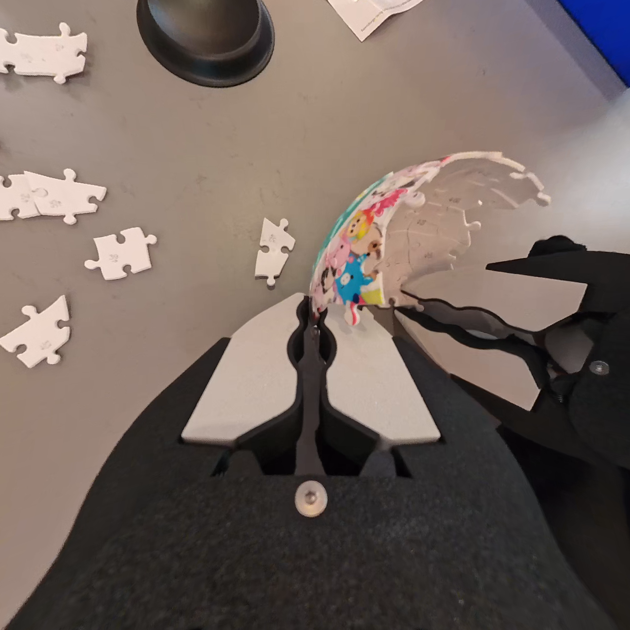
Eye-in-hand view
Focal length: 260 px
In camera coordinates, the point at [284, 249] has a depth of 19 centimeters.
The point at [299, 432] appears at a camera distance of 8 centimeters.
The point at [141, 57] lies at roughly 18 centimeters from the camera.
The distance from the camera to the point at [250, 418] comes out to 7 centimeters.
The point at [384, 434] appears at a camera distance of 6 centimeters.
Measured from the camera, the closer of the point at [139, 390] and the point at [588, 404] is the point at [588, 404].
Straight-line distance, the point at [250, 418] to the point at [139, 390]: 13 centimeters.
